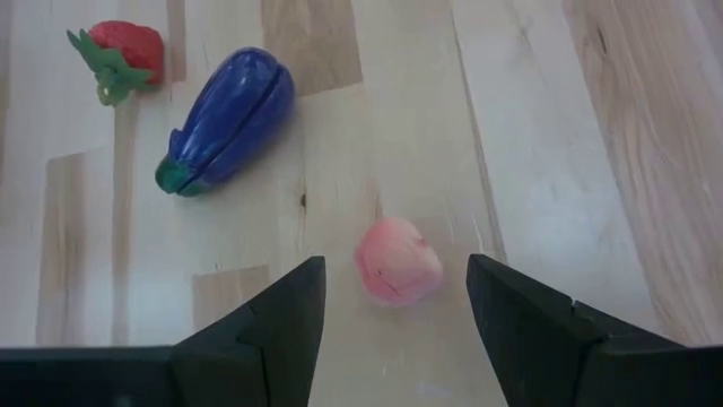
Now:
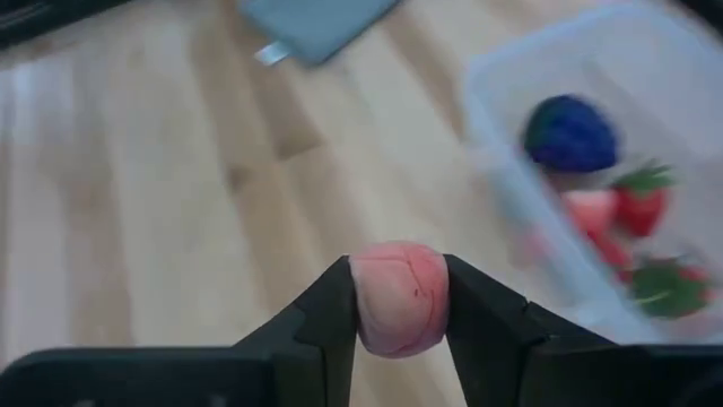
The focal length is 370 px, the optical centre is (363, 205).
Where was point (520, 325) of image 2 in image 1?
on the gripper
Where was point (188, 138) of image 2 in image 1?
out of view
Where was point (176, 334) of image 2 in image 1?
[416, 25]
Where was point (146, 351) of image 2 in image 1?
on the gripper
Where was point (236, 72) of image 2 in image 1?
out of view
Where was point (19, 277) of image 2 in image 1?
out of view
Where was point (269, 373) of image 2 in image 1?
on the gripper
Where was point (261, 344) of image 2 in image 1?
on the gripper
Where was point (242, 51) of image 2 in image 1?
out of view
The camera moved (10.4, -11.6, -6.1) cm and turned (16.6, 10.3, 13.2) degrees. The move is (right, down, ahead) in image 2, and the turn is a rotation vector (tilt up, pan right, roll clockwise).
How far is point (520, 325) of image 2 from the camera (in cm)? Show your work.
Same point in image 1: it moves with the camera, so can't triangulate
Depth ≈ 6.5 cm
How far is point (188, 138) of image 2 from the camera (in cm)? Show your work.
Same point in image 1: out of view, so can't triangulate
Depth ≈ 31.6 cm
